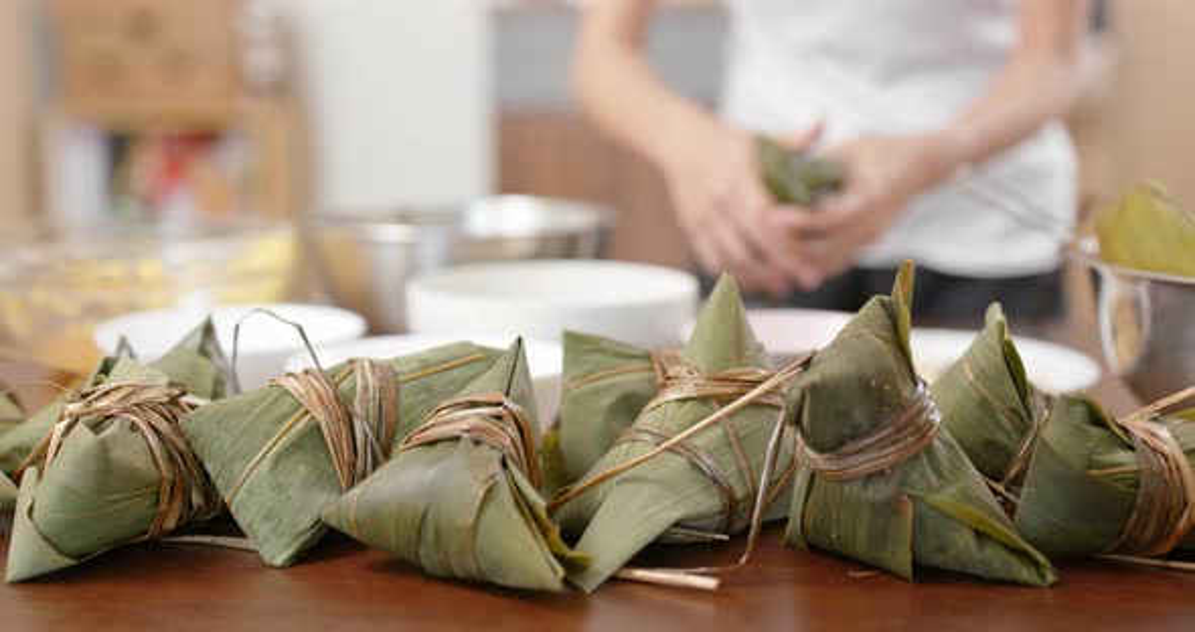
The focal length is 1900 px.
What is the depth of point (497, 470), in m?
0.822
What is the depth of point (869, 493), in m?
0.824
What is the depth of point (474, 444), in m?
0.833
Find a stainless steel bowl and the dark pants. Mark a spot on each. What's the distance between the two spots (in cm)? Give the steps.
Stainless steel bowl: at (442, 244), depth ≈ 135.3 cm
Dark pants: at (934, 296), depth ≈ 177.0 cm
Gap in the image plane ≈ 42.7 cm
Depth gap = 177.0 - 135.3 = 41.7 cm
Distance = sqrt(gap in the image plane^2 + depth gap^2) = sqrt(42.7^2 + 41.7^2) = 59.7 cm
